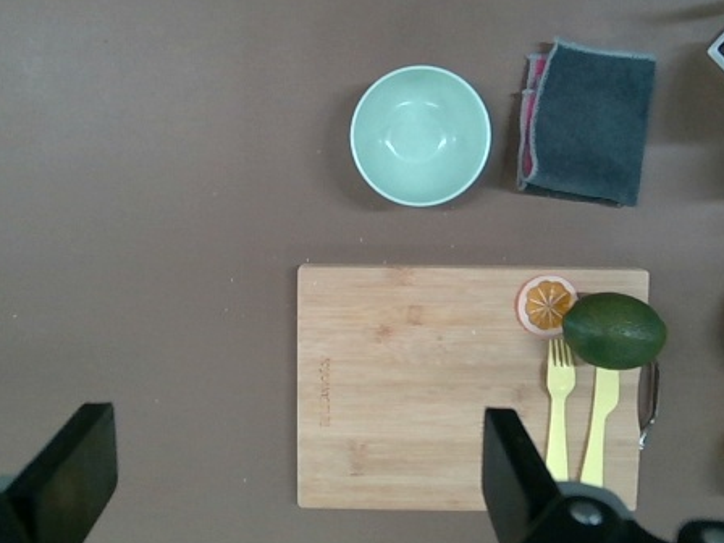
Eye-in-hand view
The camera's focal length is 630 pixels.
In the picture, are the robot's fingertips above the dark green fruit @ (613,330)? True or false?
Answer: false
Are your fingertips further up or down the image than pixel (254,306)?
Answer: down
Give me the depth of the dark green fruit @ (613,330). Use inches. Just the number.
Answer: 20.7
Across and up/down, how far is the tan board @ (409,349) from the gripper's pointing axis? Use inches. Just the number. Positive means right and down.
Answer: 2.9, 5.3
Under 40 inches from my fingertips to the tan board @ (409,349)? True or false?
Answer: true
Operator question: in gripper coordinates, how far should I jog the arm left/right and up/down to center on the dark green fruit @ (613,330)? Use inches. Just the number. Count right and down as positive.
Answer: 9.4, 3.8
